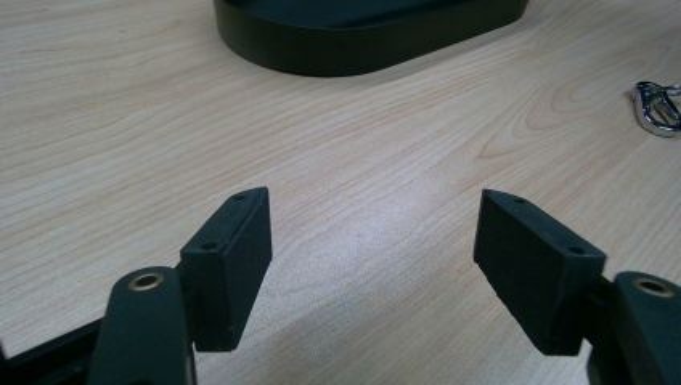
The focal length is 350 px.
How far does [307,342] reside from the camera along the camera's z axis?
0.118 metres

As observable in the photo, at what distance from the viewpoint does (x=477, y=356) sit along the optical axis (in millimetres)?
118

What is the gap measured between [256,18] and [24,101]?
132 mm

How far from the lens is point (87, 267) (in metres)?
0.129

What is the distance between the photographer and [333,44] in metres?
0.205

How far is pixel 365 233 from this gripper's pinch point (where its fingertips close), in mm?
35

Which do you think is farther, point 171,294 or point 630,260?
point 630,260

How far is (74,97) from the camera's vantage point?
191 mm

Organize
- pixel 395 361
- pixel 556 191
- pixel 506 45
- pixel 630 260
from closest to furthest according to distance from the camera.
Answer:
pixel 395 361
pixel 630 260
pixel 556 191
pixel 506 45

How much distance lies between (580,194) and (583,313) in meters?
0.126

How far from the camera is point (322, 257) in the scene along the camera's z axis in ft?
0.455

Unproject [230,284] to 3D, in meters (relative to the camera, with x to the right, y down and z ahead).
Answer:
(-0.022, 0.018, 0.069)

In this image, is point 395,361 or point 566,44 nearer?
point 395,361

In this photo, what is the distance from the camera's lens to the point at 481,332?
123 mm

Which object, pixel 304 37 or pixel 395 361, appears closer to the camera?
pixel 395 361

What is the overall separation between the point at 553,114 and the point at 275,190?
175mm

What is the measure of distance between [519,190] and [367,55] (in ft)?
0.396

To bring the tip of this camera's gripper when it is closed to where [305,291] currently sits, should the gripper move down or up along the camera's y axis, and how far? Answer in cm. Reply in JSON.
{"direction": "down", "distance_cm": 2.9}

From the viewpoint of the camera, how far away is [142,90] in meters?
0.199

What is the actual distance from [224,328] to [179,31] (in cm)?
24.3

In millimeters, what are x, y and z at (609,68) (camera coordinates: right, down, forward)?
(200, -93, 257)

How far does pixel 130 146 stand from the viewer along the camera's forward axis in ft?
0.558

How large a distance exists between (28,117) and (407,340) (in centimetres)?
21.2

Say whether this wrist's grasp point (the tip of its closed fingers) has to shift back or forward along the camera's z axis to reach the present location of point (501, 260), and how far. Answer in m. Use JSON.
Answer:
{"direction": "back", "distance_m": 0.027}

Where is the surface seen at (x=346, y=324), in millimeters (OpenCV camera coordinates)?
(2, 46, 122)

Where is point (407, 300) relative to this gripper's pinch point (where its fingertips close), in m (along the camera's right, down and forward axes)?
(0.015, 0.033, 0.016)

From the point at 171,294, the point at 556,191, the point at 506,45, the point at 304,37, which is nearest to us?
the point at 171,294
